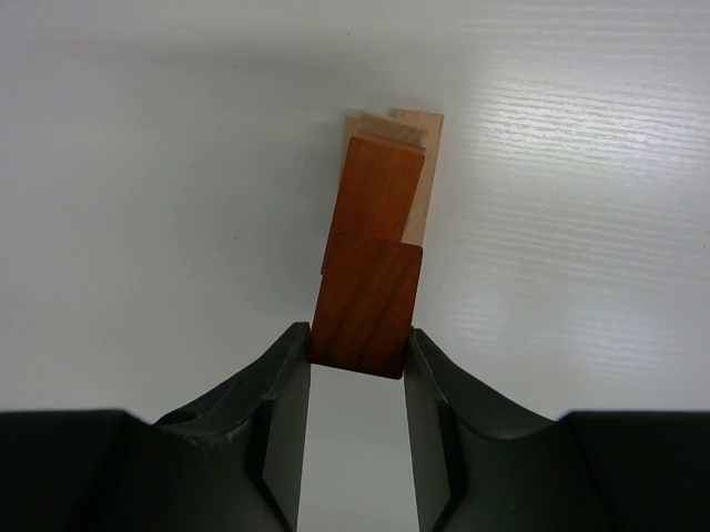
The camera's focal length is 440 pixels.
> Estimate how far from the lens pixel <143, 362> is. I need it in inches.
12.4
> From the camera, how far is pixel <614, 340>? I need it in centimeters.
24.9
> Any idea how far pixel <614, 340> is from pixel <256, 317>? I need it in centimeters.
21.8
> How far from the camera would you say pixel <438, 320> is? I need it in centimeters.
26.4
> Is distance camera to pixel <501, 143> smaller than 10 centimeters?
nope
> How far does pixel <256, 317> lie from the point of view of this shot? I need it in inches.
11.3
